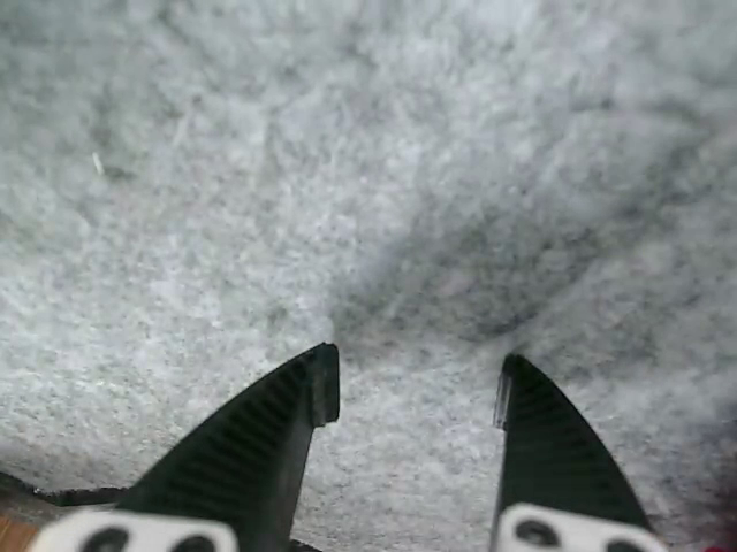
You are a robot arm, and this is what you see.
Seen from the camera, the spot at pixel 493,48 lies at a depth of 68mm.
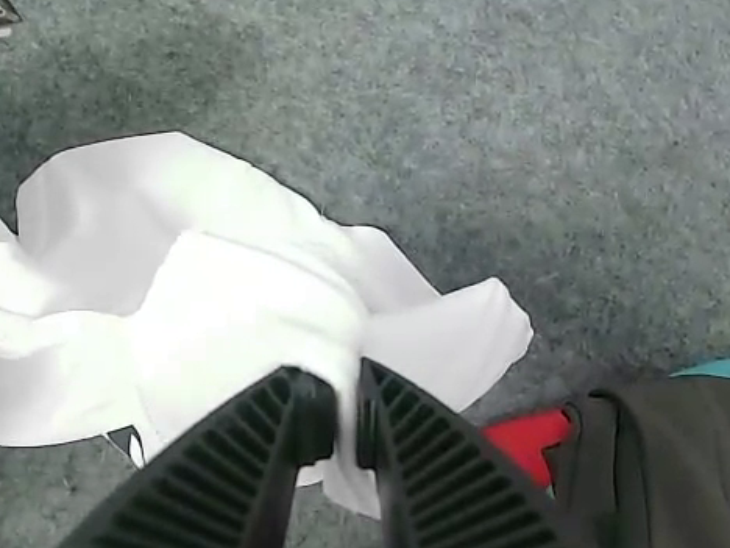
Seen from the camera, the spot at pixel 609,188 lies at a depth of 368mm.
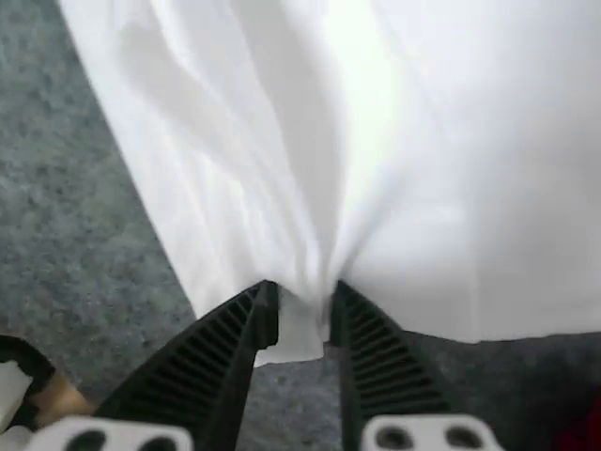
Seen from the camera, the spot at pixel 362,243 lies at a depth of 115mm.
